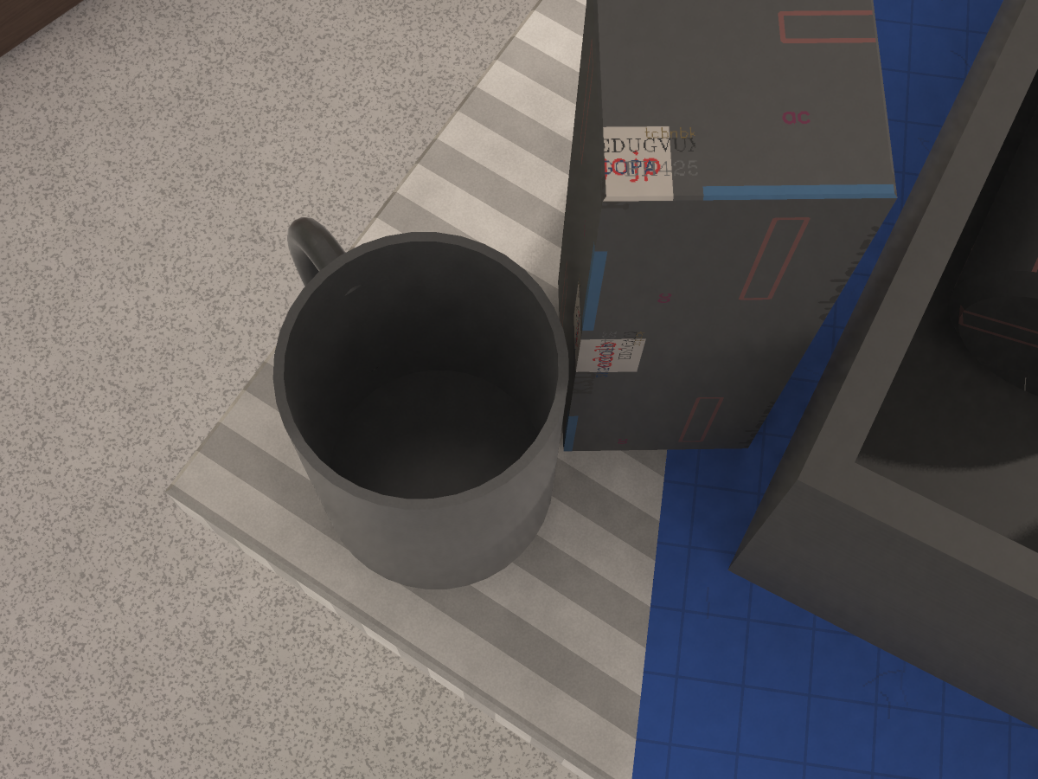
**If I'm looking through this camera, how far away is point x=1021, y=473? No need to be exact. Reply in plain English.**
Approximately 50 centimetres.

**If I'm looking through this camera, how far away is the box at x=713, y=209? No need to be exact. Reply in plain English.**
Approximately 32 centimetres.

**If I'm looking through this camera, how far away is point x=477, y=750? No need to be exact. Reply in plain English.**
Approximately 122 centimetres.

